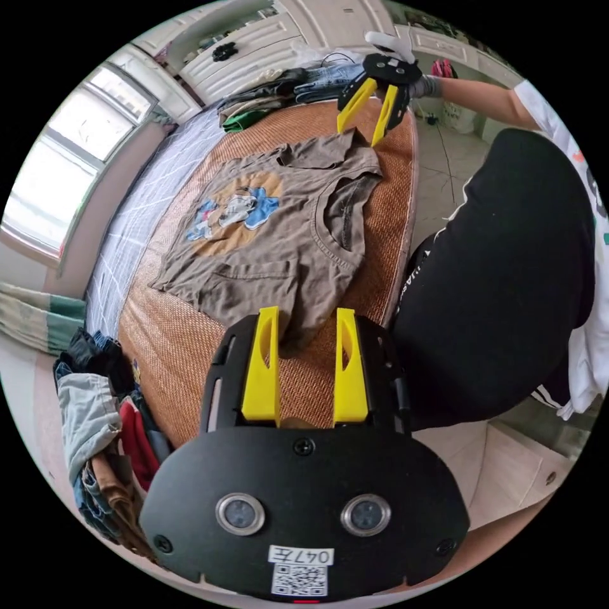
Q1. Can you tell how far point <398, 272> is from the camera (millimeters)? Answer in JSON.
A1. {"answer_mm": 648}

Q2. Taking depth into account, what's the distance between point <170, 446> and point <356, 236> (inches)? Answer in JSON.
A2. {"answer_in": 62.6}

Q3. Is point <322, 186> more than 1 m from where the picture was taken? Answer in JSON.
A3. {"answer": false}

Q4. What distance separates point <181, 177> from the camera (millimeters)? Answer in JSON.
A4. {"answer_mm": 1560}

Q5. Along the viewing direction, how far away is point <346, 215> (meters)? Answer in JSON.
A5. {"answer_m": 0.703}

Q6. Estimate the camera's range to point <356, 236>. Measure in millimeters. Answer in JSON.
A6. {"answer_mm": 679}

